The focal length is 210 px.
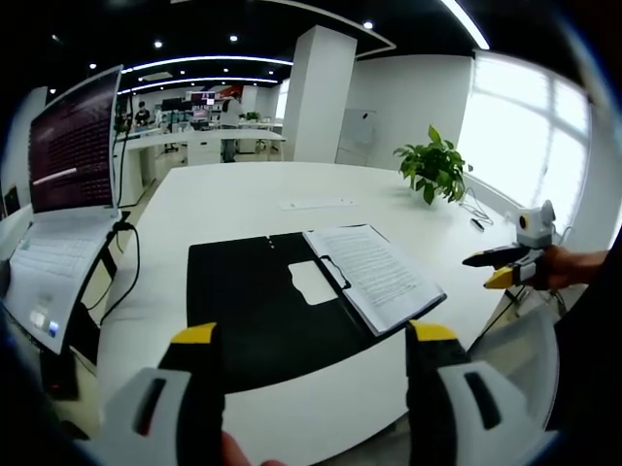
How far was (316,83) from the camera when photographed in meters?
2.321

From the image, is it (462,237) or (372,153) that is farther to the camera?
(372,153)

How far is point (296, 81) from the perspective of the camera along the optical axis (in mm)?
2428

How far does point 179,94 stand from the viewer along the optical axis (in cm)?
450.0

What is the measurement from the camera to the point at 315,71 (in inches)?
86.57

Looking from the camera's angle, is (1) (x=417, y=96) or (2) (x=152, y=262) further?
(1) (x=417, y=96)

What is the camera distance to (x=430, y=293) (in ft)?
1.171

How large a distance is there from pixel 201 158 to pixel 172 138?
577mm

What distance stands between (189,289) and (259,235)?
8.63 inches

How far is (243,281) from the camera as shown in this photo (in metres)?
0.346

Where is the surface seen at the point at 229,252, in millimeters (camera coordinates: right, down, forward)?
(-175, 42, 404)

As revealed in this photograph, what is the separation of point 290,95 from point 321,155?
1.126 meters

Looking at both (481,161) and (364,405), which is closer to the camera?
(364,405)

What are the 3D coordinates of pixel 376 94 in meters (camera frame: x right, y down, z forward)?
(1.063, -2.329, 2.759)

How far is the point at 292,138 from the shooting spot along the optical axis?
2.823 meters

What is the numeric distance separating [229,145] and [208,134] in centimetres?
215.4

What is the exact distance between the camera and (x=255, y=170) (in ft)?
3.057
